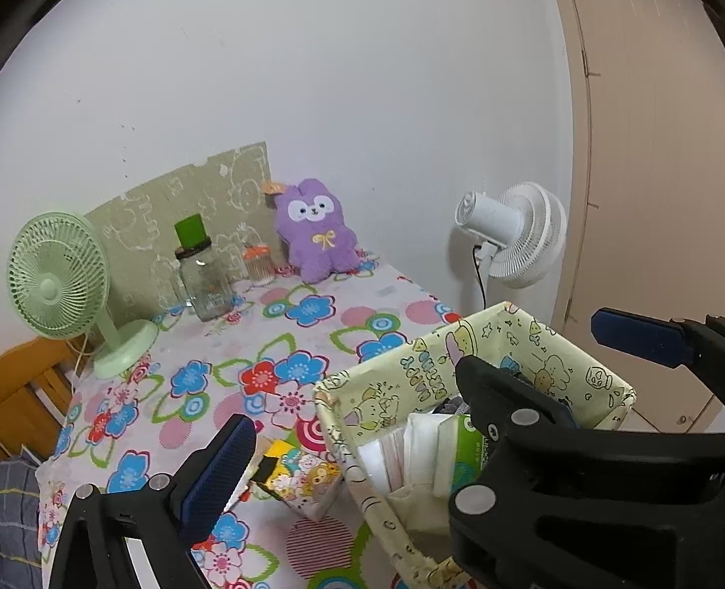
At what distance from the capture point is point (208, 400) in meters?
0.34

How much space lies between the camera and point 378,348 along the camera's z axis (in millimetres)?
386

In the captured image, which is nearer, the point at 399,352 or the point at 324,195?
the point at 399,352

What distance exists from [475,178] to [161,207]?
0.81 meters

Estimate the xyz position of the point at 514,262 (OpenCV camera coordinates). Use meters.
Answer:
(0.363, -0.084, 0.679)

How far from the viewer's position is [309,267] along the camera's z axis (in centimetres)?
56.1

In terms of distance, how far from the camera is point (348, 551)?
0.18 metres

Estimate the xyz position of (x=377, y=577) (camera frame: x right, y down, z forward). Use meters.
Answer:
(0.007, 0.204, 0.154)

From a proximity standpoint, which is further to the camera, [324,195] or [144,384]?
[324,195]

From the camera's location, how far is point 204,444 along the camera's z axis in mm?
283

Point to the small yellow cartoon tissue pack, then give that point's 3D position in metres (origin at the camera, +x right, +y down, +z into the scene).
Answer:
(302, 473), at (-0.052, 0.146, 0.222)

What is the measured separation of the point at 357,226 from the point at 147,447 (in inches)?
24.61

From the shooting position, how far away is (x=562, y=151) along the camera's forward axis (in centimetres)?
89.9

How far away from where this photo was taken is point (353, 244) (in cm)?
60.0

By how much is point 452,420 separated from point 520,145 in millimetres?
971

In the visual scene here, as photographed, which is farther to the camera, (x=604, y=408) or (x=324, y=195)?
(x=324, y=195)

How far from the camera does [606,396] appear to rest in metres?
0.17

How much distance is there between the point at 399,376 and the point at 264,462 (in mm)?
145
